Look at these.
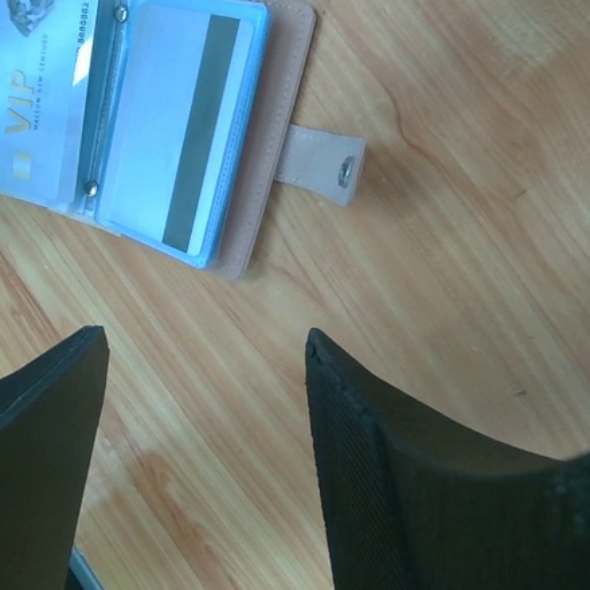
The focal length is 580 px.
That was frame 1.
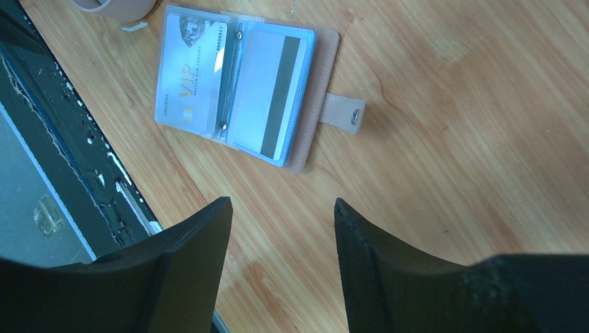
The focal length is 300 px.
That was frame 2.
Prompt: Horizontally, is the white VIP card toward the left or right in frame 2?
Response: left

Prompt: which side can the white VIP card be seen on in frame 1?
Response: left

